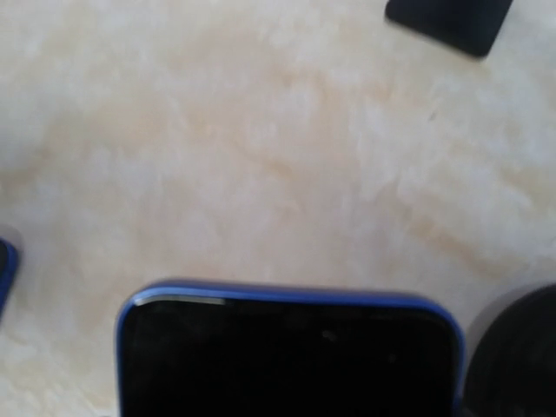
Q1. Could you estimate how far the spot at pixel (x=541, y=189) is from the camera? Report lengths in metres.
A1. 0.210 m.

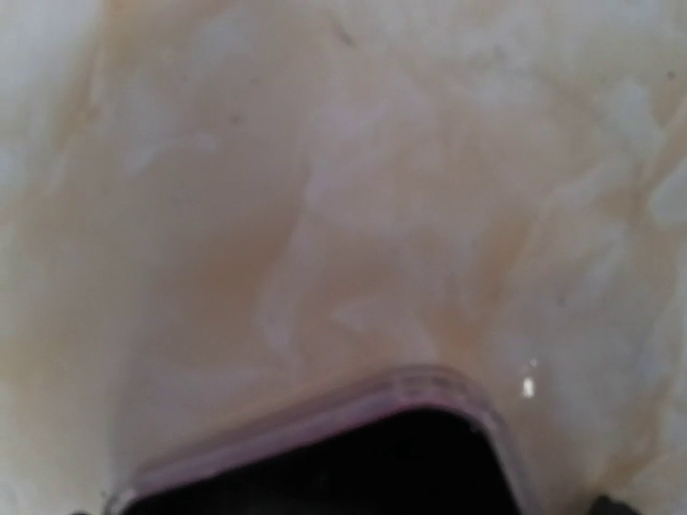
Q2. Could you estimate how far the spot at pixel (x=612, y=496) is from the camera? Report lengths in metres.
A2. 0.090 m.

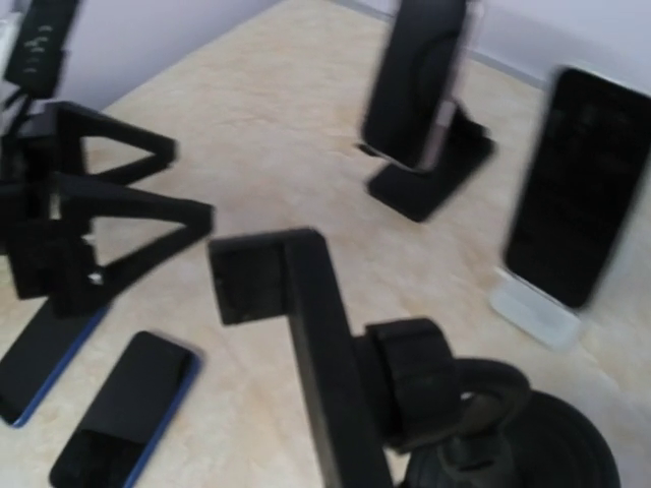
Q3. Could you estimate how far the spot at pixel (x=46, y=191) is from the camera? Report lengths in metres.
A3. 0.252 m.

